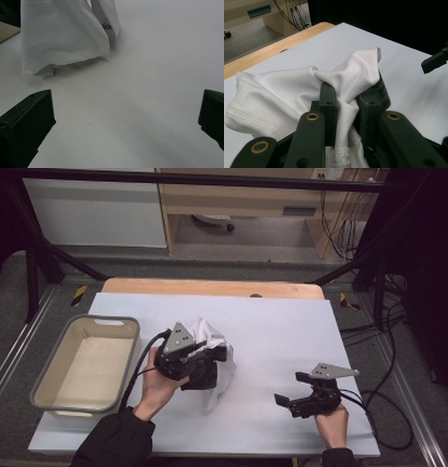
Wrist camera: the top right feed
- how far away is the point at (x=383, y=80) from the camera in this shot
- 365 millimetres
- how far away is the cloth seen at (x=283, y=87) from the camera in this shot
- 117 millimetres
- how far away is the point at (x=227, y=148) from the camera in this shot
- 238 millimetres
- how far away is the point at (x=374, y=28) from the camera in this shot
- 1310 millimetres
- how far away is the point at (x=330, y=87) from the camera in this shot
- 96 millimetres
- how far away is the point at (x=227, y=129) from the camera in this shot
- 261 millimetres
